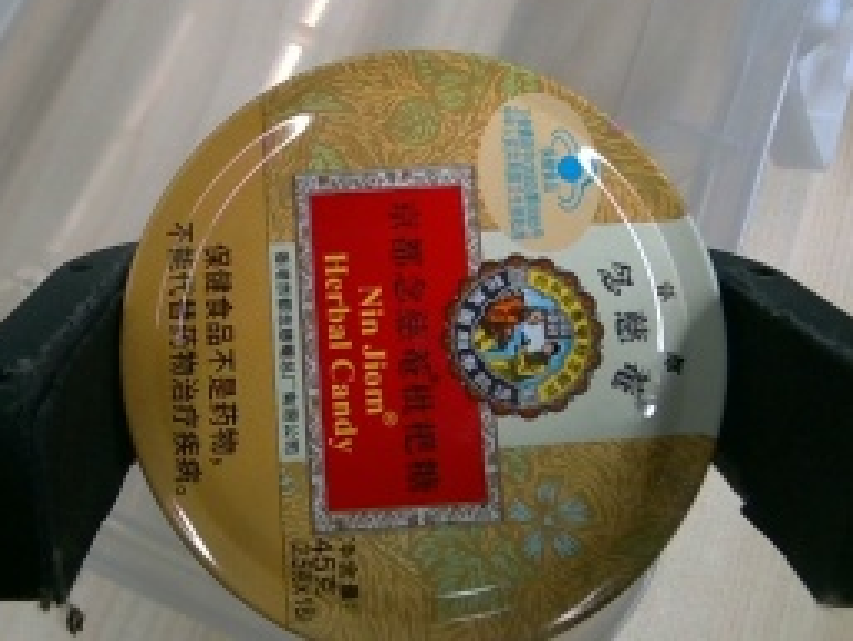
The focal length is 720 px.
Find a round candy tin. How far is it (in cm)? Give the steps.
Position in the image: (426, 343)
Edge pixels: (124, 343), (721, 343)
Size in the image = 721 - 124 = 597 px
Physical size ~ 6.5 cm
Depth = focal length * physical size / size in the image = 720 * 6.5 / 597 = 7.8 cm
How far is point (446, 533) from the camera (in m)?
0.075
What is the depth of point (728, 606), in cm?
19.3
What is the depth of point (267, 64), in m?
0.239
